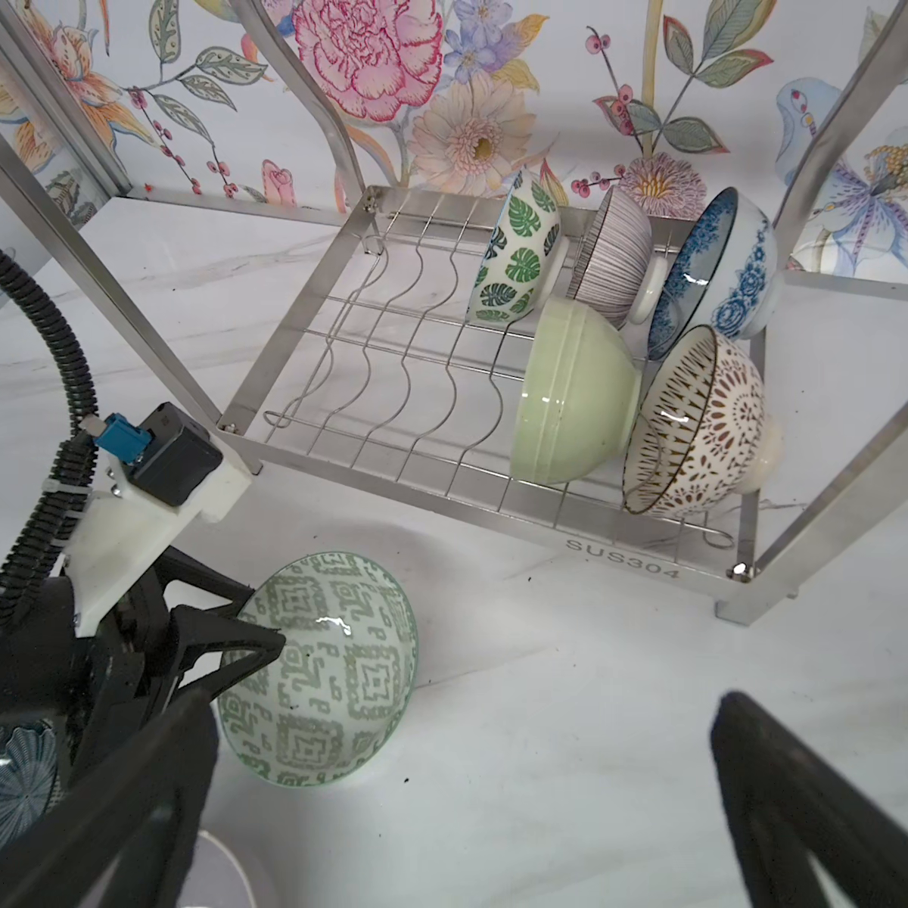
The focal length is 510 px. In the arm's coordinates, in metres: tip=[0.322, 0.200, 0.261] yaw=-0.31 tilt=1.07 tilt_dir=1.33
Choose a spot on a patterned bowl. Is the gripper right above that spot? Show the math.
Patterned bowl: pixel (309, 716)
Going straight down, the gripper lands at: (510, 775)
Offset right in the picture: about -0.126 m
Offset up in the picture: about 0.031 m
Picture right, in the arm's axes = (cos(yaw), sin(yaw)) = (cos(-0.31), sin(-0.31)) = (0.952, -0.305)
Picture up, in the arm's axes = (-sin(yaw), cos(yaw)) = (0.305, 0.952)
Move = offset right * picture right + offset up * picture up = -0.126 * (0.952, -0.305) + 0.031 * (0.305, 0.952) = (-0.110, 0.068) m
Target = tip + move = (0.322, 0.200) + (-0.110, 0.068) = (0.212, 0.268) m
Length of the move = sqrt((-0.110)^2 + 0.068^2) = 0.129 m
Lined up (within 0.02 m)? 0.129 >= 0.02, so no
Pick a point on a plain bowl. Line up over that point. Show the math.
Plain bowl: pixel (581, 376)
Going straight down, the gripper lands at: (510, 775)
Offset right in the picture: about 0.056 m
Offset up in the picture: about 0.167 m
Picture right, in the arm's axes = (cos(yaw), sin(yaw)) = (cos(-0.31), sin(-0.31)) = (0.952, -0.305)
Picture up, in the arm's axes = (-sin(yaw), cos(yaw)) = (0.305, 0.952)
Move = offset right * picture right + offset up * picture up = 0.056 * (0.952, -0.305) + 0.167 * (0.305, 0.952) = (0.104, 0.142) m
Target = tip + move = (0.322, 0.200) + (0.104, 0.142) = (0.426, 0.342) m
Length of the move = sqrt(0.104^2 + 0.142^2) = 0.176 m
Lined up to begin with (within 0.02 m)? 0.176 >= 0.02, so no
